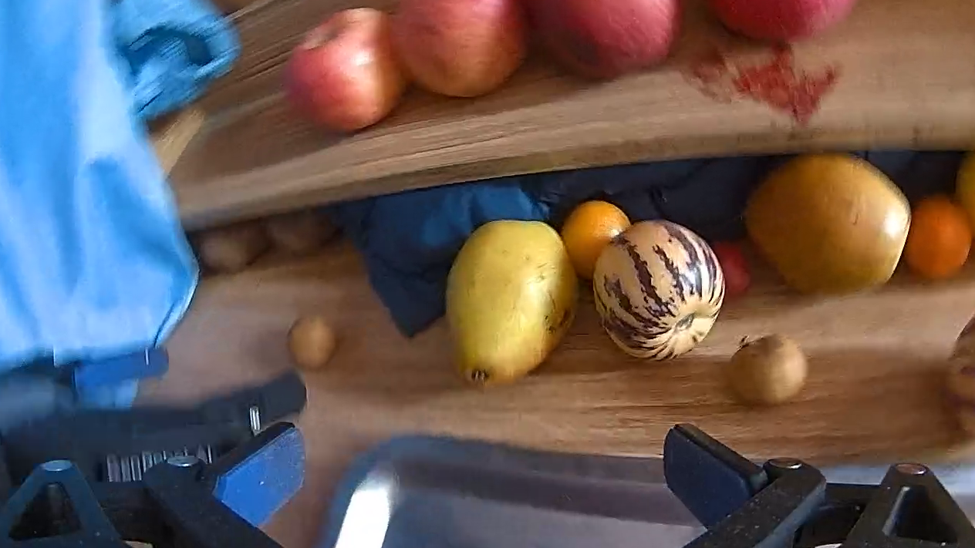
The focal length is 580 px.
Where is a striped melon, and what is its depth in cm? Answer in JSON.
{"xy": [659, 287], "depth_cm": 19.3}
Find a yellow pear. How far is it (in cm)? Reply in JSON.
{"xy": [514, 277], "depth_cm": 22.4}
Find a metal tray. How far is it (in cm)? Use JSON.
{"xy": [453, 513], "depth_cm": 22.4}
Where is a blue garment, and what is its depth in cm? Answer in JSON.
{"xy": [12, 179], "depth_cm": 26.7}
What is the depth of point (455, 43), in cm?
23.3
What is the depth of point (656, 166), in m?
0.233
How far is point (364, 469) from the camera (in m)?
0.236
